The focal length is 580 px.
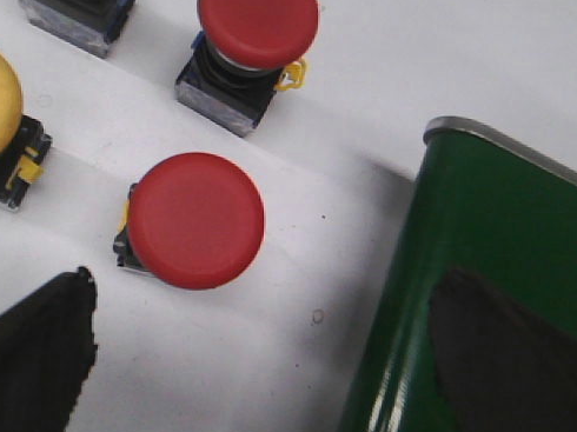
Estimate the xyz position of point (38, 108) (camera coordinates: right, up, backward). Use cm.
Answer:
(-9.8, 4.2, -22.2)

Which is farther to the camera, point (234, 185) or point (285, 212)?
point (285, 212)

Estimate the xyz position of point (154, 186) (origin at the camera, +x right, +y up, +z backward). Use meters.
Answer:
(-0.037, 0.008, -0.157)

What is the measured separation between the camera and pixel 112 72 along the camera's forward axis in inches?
9.15

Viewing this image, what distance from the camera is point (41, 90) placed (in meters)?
0.223

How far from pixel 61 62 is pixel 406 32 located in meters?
0.159

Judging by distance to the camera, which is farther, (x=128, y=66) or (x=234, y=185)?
(x=128, y=66)

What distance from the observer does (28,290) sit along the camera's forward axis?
0.211m

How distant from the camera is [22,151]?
0.604ft

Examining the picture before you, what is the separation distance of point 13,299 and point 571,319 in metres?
0.191

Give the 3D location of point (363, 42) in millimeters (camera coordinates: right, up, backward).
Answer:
(35, 82, -269)

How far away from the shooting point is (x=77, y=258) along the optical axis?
0.218m

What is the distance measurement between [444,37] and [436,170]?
117mm

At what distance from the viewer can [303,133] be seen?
25.3 centimetres

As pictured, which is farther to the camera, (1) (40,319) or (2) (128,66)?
(2) (128,66)

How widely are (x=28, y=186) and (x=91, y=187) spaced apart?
0.027 metres

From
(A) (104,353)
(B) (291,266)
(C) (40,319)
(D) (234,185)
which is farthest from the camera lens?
(B) (291,266)

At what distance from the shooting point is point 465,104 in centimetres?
28.0

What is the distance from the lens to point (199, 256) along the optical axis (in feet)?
0.516

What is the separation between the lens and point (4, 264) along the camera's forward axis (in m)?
0.210

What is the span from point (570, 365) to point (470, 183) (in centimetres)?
11.7

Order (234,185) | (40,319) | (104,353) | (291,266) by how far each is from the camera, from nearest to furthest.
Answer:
(40,319) → (234,185) → (104,353) → (291,266)

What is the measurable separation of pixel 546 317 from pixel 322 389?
9.1cm
